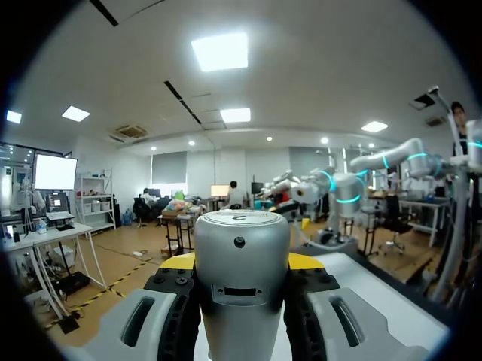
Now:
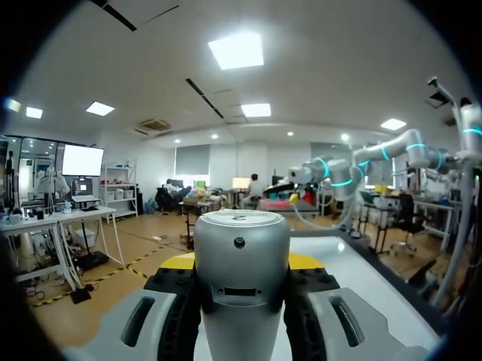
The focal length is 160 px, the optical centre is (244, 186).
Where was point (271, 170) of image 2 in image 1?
[250, 176]
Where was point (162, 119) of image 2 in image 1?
[138, 126]
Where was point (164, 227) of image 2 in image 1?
[144, 241]
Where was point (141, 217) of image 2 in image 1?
[120, 230]
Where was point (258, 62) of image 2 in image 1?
[242, 64]
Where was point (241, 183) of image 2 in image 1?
[219, 190]
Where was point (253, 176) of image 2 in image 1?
[232, 183]
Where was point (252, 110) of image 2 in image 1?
[231, 115]
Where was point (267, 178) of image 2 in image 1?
[246, 185]
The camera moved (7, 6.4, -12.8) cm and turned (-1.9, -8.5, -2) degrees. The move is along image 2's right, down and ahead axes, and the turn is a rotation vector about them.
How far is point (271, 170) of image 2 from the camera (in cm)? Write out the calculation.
In image 1: (250, 176)
Lens distortion: small
Corrected for the turn = (250, 176) rotated by (1.9, 8.5, 2) degrees = (275, 171)
Disparity in x = 275 - 271 = 4 px, too small to triangulate
Depth by eye ≈ 492.2 cm
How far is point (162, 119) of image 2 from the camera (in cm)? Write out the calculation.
In image 1: (138, 126)
Lens distortion: too large to triangulate
Depth by eye ≈ 331.5 cm
